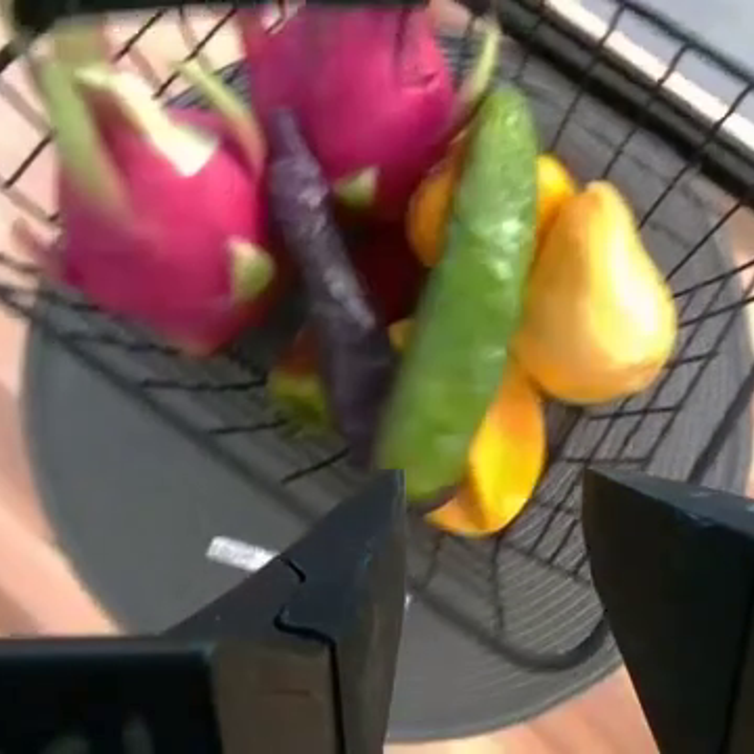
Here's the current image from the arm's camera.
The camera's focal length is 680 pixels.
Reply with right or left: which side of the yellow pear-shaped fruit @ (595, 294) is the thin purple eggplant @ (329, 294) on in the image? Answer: Left.
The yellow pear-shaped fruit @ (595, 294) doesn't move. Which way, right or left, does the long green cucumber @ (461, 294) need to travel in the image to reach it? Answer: Right.
